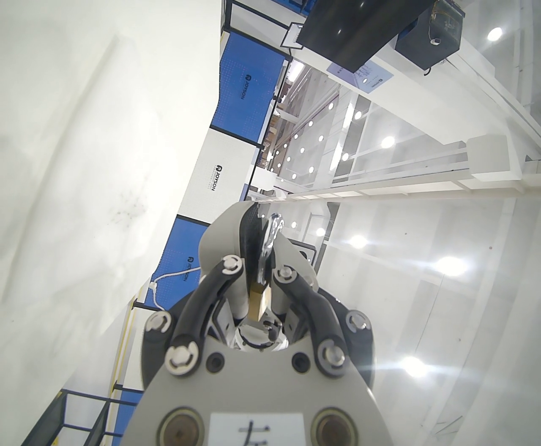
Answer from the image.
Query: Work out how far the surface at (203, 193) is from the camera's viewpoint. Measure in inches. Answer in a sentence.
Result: Along the camera's viewing axis, the surface at (203, 193) is 126.2 inches out.
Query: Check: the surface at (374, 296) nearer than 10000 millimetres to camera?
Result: Yes
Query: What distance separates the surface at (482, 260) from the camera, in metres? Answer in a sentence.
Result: The range from the camera to the surface at (482, 260) is 4.432 metres.
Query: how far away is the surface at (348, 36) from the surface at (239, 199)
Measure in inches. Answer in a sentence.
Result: The real-world distance between the surface at (239, 199) and the surface at (348, 36) is approximately 95.3 inches.
